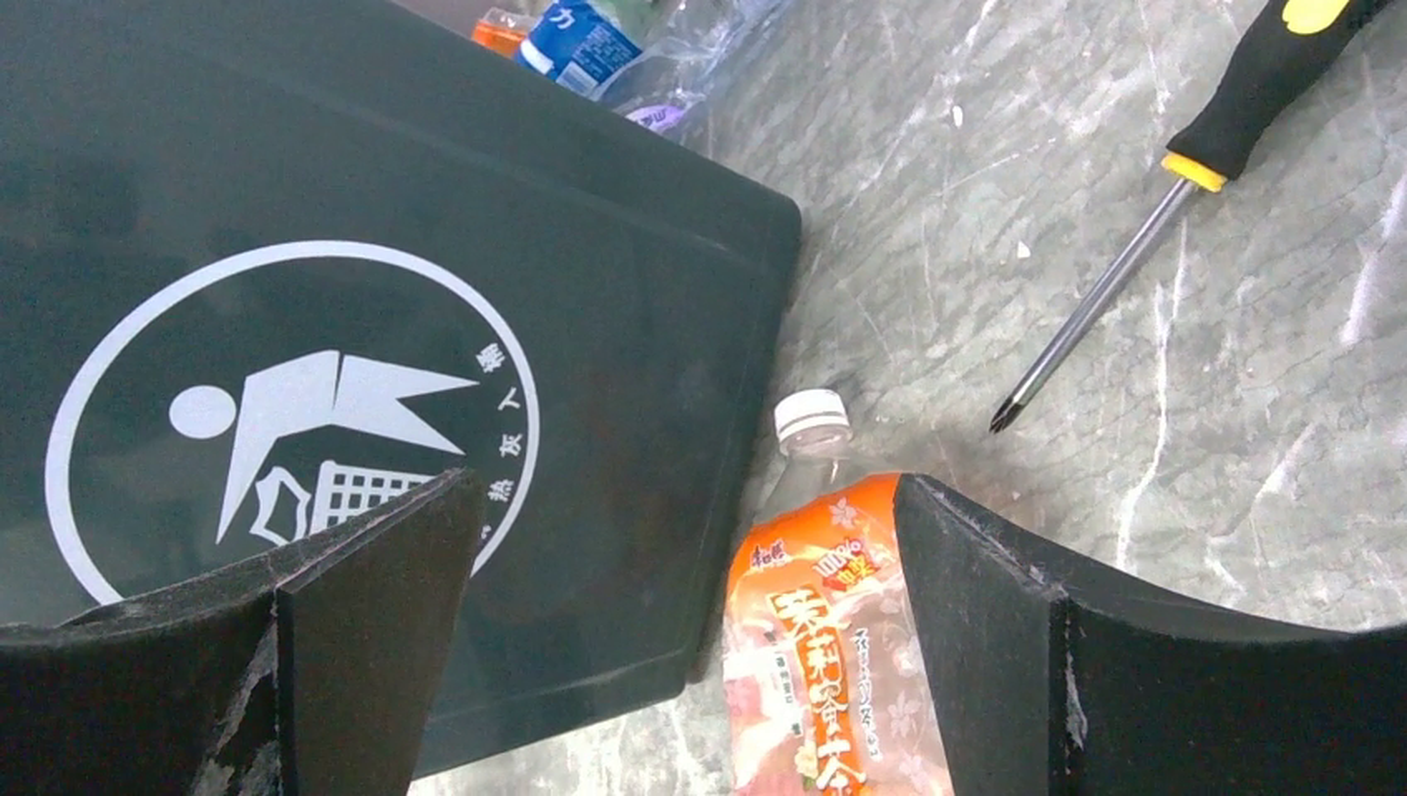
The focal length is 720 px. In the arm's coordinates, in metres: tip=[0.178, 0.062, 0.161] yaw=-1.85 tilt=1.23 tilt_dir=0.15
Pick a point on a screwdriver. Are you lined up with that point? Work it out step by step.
Screwdriver: pixel (1273, 48)
Spot straight below the gripper: (1049, 494)
Error right in the picture: about 0.081 m
Error up in the picture: about 0.117 m
Picture right, in the arm's axes = (cos(yaw), sin(yaw)) = (cos(-1.85), sin(-1.85)) = (-0.276, -0.961)
Picture up, in the arm's axes = (-sin(yaw), cos(yaw)) = (0.961, -0.276)
Move = error right * picture right + error up * picture up = 0.081 * (-0.276, -0.961) + 0.117 * (0.961, -0.276) = (0.090, -0.110) m
Target = tip + move = (0.178, 0.062) + (0.090, -0.110) = (0.268, -0.048) m
Distance to move = sqrt(0.090^2 + (-0.110)^2) = 0.142 m
Lined up (within 0.02 m)? 0.142 >= 0.02, so no
